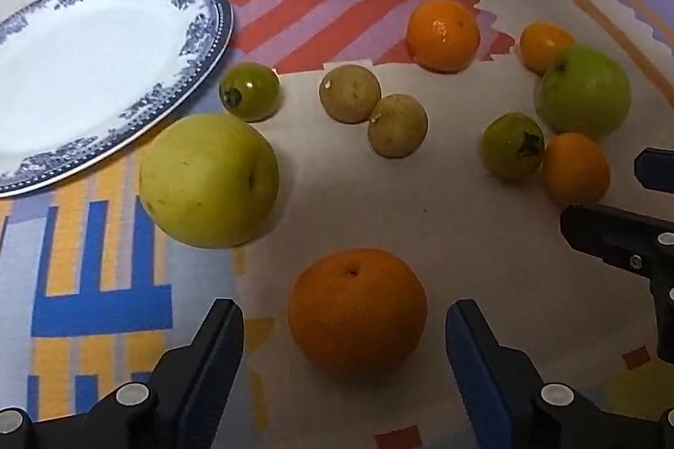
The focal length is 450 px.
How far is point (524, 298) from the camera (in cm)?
16.1
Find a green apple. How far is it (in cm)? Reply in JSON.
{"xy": [208, 177], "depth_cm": 14.0}
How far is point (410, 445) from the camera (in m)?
0.13
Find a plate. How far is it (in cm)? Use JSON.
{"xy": [70, 78], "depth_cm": 23.1}
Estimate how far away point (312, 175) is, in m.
0.19
